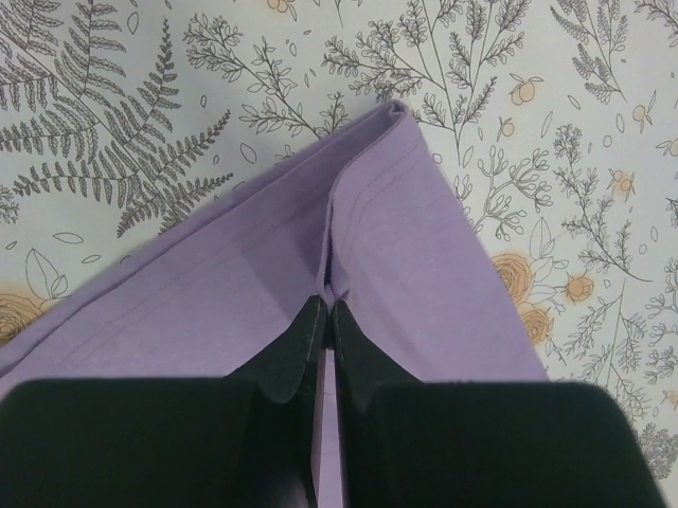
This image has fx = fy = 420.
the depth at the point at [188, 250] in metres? 0.202
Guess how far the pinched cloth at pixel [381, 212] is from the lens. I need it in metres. 0.214
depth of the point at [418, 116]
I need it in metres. 0.206
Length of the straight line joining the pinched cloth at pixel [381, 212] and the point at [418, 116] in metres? 0.050
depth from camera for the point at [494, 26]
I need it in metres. 0.199
